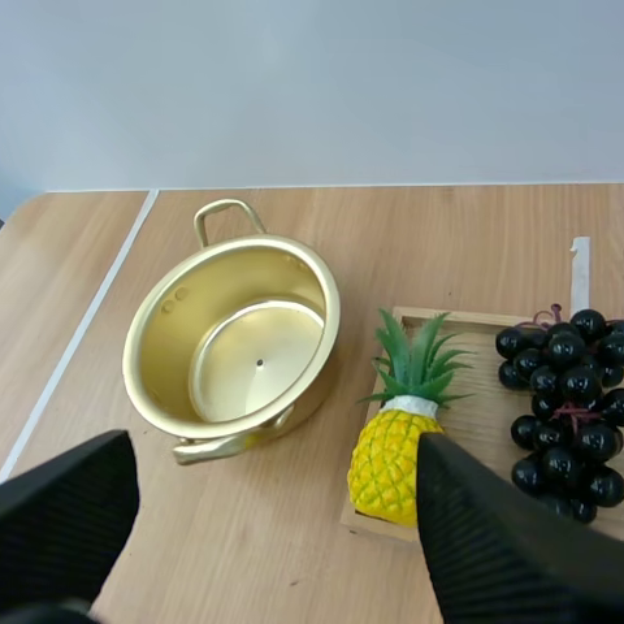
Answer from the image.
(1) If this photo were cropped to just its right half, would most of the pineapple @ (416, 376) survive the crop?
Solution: Yes.
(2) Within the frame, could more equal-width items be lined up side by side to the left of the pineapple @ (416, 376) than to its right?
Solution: Yes.
